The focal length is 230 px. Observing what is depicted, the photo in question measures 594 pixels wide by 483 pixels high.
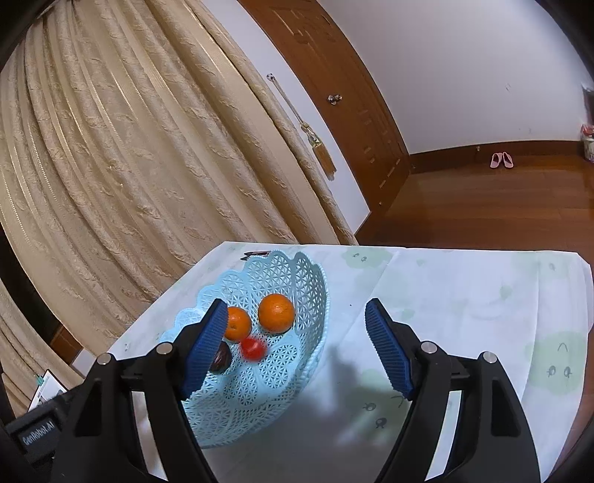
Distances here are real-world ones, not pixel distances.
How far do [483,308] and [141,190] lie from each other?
31.47 inches

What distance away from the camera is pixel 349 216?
4.571 ft

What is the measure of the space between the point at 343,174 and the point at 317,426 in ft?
4.551

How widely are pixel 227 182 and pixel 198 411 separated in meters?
0.786

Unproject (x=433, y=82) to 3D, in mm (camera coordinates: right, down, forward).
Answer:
(1206, -1400, 1337)

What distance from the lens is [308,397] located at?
0.146 meters

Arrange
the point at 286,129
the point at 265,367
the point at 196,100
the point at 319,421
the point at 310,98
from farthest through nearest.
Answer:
1. the point at 310,98
2. the point at 286,129
3. the point at 196,100
4. the point at 265,367
5. the point at 319,421

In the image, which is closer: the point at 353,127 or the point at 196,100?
the point at 196,100

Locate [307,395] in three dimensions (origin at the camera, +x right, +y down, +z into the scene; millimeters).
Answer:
(10, 117, 148)

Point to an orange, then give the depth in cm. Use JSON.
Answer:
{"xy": [277, 312], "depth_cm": 20.3}

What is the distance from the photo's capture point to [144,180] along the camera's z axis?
66.6cm

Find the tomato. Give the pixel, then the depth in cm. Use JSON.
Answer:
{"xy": [253, 348], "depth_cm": 19.6}

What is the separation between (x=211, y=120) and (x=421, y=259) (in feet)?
2.721

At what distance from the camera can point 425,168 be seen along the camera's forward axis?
197.4cm

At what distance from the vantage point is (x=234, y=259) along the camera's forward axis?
0.462 m

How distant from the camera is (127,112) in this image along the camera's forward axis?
57.7 cm

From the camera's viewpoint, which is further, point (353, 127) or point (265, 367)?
point (353, 127)

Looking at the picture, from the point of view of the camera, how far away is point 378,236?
1556 millimetres

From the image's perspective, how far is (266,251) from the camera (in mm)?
401
